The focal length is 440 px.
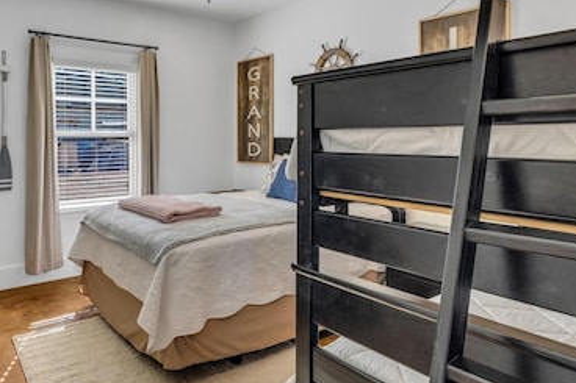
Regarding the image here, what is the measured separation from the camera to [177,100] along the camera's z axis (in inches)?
184

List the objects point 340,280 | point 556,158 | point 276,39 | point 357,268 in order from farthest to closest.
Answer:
point 276,39 → point 357,268 → point 340,280 → point 556,158

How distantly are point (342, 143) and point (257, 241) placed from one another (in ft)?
4.63

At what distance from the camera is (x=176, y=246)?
2363mm

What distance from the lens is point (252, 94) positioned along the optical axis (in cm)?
493

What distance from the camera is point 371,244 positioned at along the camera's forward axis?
129 cm

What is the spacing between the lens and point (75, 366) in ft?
8.12

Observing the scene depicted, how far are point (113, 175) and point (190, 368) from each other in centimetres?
246

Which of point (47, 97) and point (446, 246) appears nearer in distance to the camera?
point (446, 246)

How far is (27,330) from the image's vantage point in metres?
2.89

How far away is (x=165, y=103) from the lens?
4581 mm

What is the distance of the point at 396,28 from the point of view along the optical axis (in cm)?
368

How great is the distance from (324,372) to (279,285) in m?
1.31

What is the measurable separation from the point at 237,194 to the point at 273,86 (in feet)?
4.40

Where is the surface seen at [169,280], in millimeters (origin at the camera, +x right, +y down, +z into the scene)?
(-628, 460, 2310)

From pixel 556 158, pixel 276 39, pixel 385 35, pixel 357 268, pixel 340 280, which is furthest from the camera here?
pixel 276 39

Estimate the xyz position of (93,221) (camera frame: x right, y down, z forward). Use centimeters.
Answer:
(-143, 22, 310)

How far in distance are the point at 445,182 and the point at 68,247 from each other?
3.85 meters

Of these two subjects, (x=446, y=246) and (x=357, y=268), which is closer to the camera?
(x=446, y=246)

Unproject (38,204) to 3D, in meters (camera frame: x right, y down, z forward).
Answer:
(-2.15, 0.11, 3.57)

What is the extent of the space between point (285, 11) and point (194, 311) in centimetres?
335

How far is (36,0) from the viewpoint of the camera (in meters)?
3.52

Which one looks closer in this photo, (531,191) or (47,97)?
(531,191)
